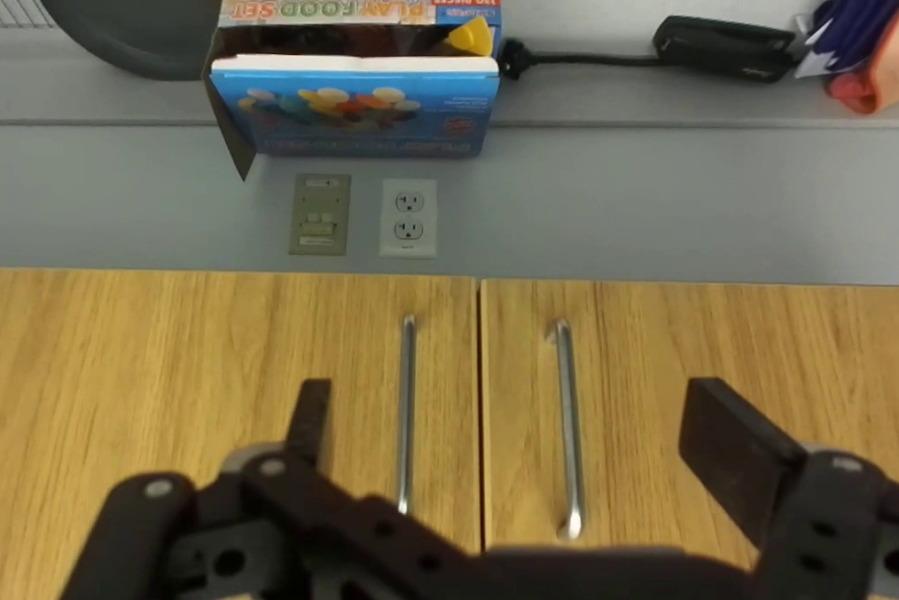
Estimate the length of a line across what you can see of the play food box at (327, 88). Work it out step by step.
Physical size ≈ 29.4 cm
Edge pixels: (207, 88), (496, 88)
Size in the image = 496 - 207 = 289 px
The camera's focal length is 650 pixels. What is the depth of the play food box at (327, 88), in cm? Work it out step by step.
Distance from the camera = focal length * physical size / size in the image = 650 * 29.4 / 289 = 66.1 cm
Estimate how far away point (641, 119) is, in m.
0.856
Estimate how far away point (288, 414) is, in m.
0.345
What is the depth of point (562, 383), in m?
0.339
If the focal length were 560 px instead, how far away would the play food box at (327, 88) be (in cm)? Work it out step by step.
Distance from the camera = focal length * physical size / size in the image = 560 * 29.4 / 289 = 57.0 cm
